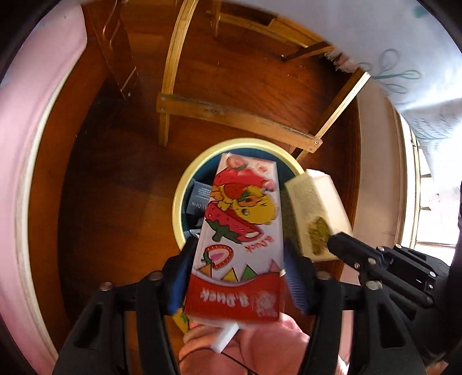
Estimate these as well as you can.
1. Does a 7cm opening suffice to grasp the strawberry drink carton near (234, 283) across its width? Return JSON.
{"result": true}
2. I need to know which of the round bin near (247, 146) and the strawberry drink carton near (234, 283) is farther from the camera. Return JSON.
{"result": "round bin"}
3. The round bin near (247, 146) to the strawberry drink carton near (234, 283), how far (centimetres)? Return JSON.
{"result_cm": 24}
